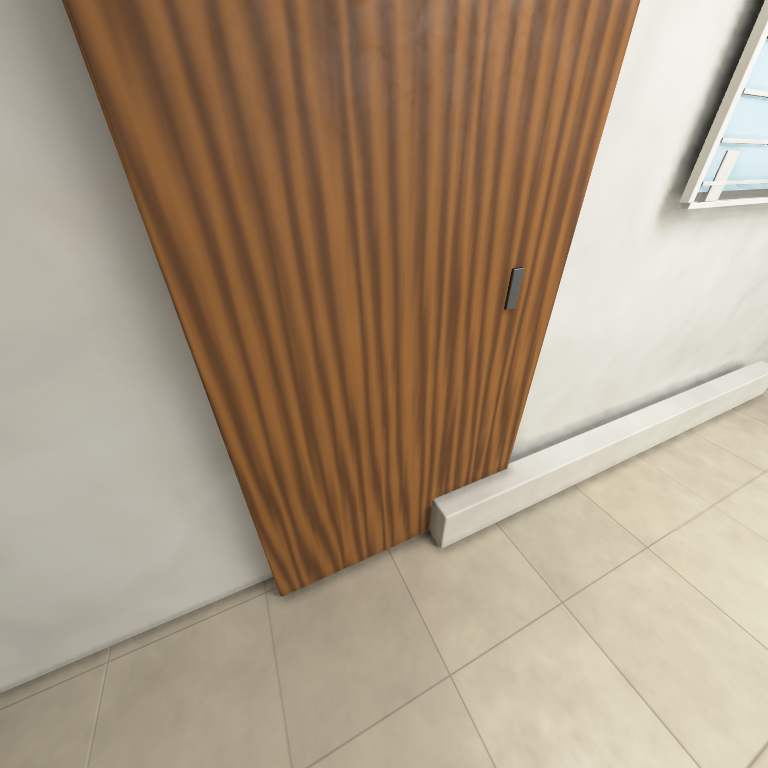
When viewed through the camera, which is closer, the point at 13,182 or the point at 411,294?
the point at 13,182

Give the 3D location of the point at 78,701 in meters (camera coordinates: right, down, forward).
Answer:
(-0.931, 0.968, 1.003)

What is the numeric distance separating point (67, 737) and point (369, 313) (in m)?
1.47

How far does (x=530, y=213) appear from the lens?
2.800ft

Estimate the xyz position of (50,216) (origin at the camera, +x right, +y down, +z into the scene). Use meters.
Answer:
(-0.567, -0.285, 0.559)

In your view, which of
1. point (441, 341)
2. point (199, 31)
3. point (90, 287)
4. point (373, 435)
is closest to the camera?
point (199, 31)

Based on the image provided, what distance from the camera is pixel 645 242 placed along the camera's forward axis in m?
1.26

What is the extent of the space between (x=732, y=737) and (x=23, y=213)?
81.63 inches

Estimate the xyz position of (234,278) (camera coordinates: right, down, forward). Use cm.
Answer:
(-29.0, -20.5, 63.8)

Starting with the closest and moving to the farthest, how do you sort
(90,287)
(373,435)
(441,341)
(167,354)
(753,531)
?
(90,287) → (167,354) → (441,341) → (373,435) → (753,531)

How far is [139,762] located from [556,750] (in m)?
1.15

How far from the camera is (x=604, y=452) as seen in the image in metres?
1.62

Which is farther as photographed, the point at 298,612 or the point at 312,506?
the point at 298,612

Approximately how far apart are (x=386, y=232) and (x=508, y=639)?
1.34m

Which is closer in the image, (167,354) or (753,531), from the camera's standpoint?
(167,354)

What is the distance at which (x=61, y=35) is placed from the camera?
1.555ft

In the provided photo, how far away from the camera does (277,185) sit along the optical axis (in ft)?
1.95

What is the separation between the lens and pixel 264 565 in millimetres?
1251

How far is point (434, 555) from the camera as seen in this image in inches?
54.14

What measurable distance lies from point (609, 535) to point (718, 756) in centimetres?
65.4

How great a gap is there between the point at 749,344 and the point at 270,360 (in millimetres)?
3173

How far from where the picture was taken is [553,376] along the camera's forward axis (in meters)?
1.44

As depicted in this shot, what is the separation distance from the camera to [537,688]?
3.350 ft
